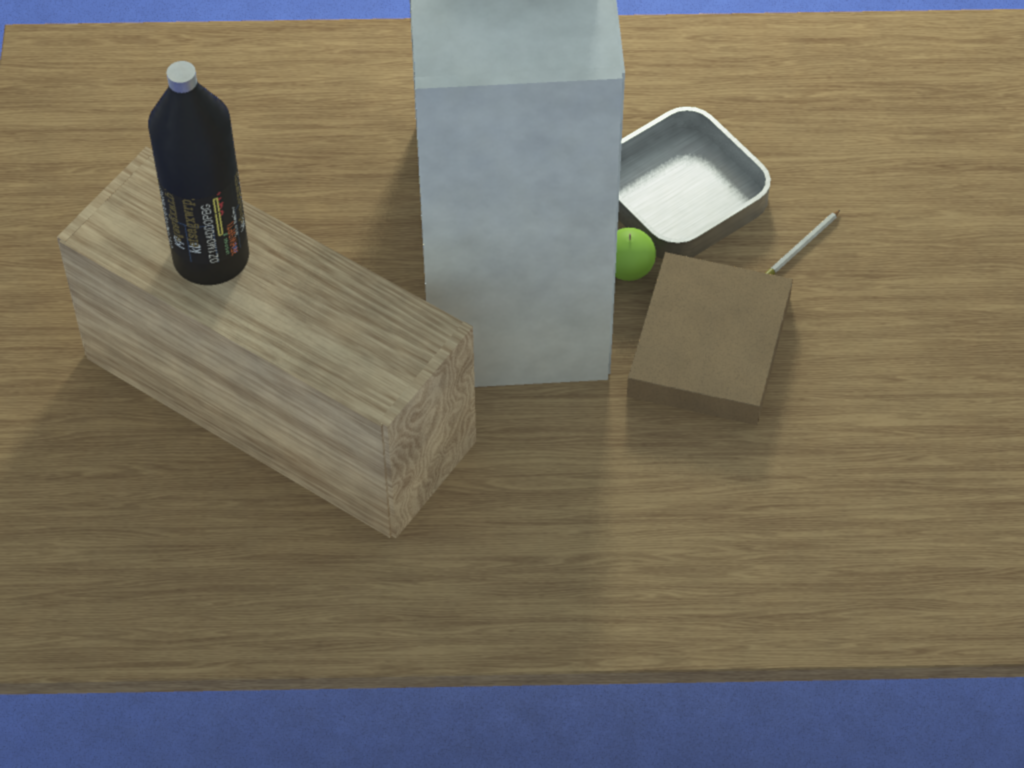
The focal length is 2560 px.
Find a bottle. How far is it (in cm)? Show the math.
Pixel: (198, 180)
Endpoints: (158, 180), (236, 166)
Size in pixels = √((236 - 158)² + (180 - 166)²) = 79 px
Physical size ≈ 8.5 cm
Depth = focal length · physical size / size in pixels = 2560 · 8.5 / 79 = 275.4 cm
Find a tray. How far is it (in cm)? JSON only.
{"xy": [688, 182], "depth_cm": 327.6}
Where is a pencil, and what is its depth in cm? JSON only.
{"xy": [803, 243], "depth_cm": 321.2}
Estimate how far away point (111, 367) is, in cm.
310.0
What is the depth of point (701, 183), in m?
3.275
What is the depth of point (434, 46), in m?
2.684
